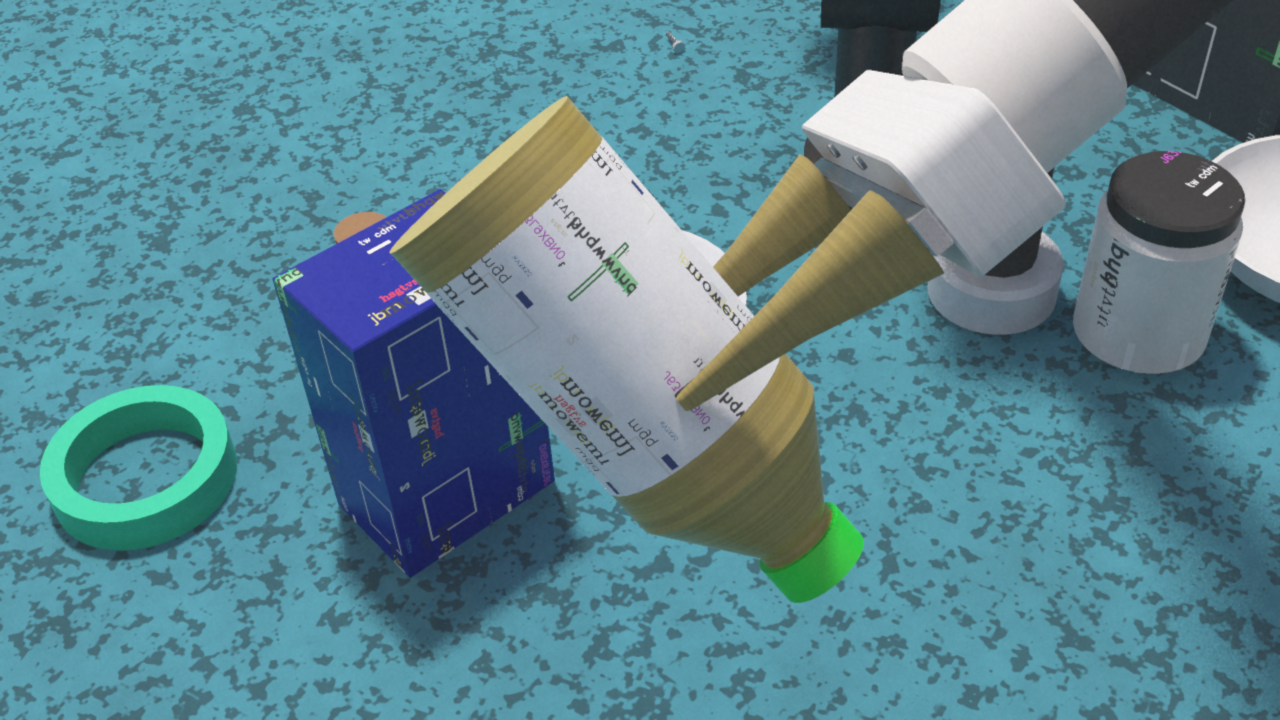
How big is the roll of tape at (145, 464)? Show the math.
Real size: about 9.9 cm
Edge pixels: (51, 504), (228, 431)
Size in pixels = sqrt((228 - 51)^2 + (504 - 431)^2) = 191 px
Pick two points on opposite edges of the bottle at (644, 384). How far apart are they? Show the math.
Real size: about 6.4 cm
Edge pixels: (572, 451), (739, 299)
Size in pixels = sqrt((739 - 572)^2 + (451 - 299)^2) = 226 px
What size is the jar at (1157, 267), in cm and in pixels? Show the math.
Real size: about 12.6 cm
Edge pixels: (1132, 371), (1186, 153)
Size in pixels = sqrt((1186 - 1132)^2 + (371 - 153)^2) = 225 px
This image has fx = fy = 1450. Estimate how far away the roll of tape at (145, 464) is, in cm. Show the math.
Depth = focal length * real size / size in pixels = 1450 * 9.9 / 191 = 75.2 cm
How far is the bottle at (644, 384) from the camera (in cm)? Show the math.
Depth = focal length * real size / size in pixels = 1450 * 6.4 / 226 = 41.1 cm
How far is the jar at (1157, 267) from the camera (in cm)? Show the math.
Depth = focal length * real size / size in pixels = 1450 * 12.6 / 225 = 81.2 cm
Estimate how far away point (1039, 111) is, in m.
0.391
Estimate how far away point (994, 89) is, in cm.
39.0
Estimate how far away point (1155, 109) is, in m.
1.030
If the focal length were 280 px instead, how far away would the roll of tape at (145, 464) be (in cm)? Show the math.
Depth = focal length * real size / size in pixels = 280 * 9.9 / 191 = 14.5 cm
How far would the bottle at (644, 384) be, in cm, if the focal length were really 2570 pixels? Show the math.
Depth = focal length * real size / size in pixels = 2570 * 6.4 / 226 = 72.8 cm
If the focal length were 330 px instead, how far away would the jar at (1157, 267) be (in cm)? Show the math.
Depth = focal length * real size / size in pixels = 330 * 12.6 / 225 = 18.5 cm
